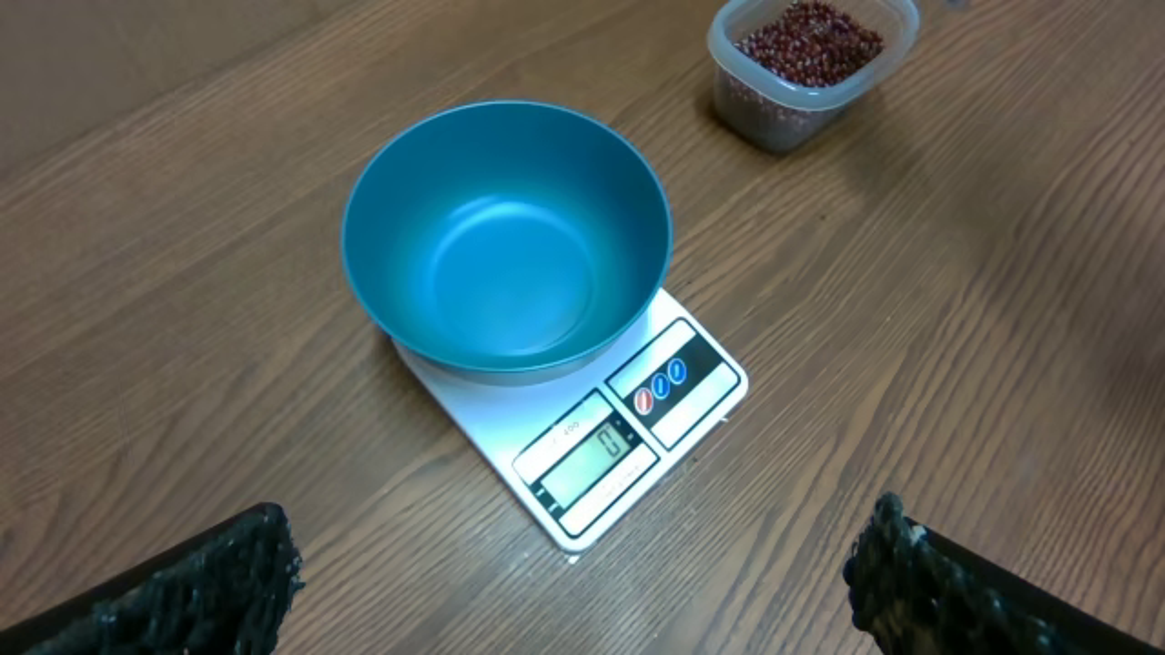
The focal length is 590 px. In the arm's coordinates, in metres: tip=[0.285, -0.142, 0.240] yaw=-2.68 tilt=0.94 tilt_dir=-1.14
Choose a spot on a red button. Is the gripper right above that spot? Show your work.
Red button: pixel (645, 399)
Going straight down, the gripper lands at: (560, 609)
Offset right in the picture: about 0.047 m
Offset up in the picture: about 0.113 m
Picture right, in the arm's axes = (cos(yaw), sin(yaw)) = (cos(-2.68), sin(-2.68)) = (-0.895, -0.445)
Picture up, in the arm's axes = (-sin(yaw), cos(yaw)) = (0.445, -0.895)
Move = offset right * picture right + offset up * picture up = 0.047 * (-0.895, -0.445) + 0.113 * (0.445, -0.895) = (0.008, -0.122) m
Goal = tip + move = (0.285, -0.142) + (0.008, -0.122) = (0.293, -0.264) m
Length of the move = sqrt(0.008^2 + (-0.122)^2) = 0.122 m
Lined up (within 0.02 m)? 0.122 >= 0.02, so no
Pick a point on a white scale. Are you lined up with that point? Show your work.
White scale: pixel (579, 435)
Going straight down, the gripper lands at: (560, 609)
Offset right in the picture: about 0.009 m
Offset up in the picture: about 0.089 m
Picture right, in the arm's axes = (cos(yaw), sin(yaw)) = (cos(-2.68), sin(-2.68)) = (-0.895, -0.445)
Picture up, in the arm's axes = (-sin(yaw), cos(yaw)) = (0.445, -0.895)
Move = offset right * picture right + offset up * picture up = 0.009 * (-0.895, -0.445) + 0.089 * (0.445, -0.895) = (0.032, -0.084) m
Goal = tip + move = (0.285, -0.142) + (0.032, -0.084) = (0.317, -0.226) m
Length of the move = sqrt(0.032^2 + (-0.084)^2) = 0.090 m
Lined up (within 0.02 m)? 0.090 >= 0.02, so no
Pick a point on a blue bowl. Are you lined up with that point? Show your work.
Blue bowl: pixel (506, 235)
Going straight down, the gripper lands at: (560, 609)
Offset right in the picture: about -0.040 m
Offset up in the picture: about 0.210 m
Picture right, in the arm's axes = (cos(yaw), sin(yaw)) = (cos(-2.68), sin(-2.68)) = (-0.895, -0.445)
Picture up, in the arm's axes = (-sin(yaw), cos(yaw)) = (0.445, -0.895)
Move = offset right * picture right + offset up * picture up = -0.040 * (-0.895, -0.445) + 0.210 * (0.445, -0.895) = (0.129, -0.170) m
Goal = tip + move = (0.285, -0.142) + (0.129, -0.170) = (0.414, -0.312) m
Length of the move = sqrt(0.129^2 + (-0.170)^2) = 0.213 m
Lined up (within 0.02 m)? 0.213 >= 0.02, so no
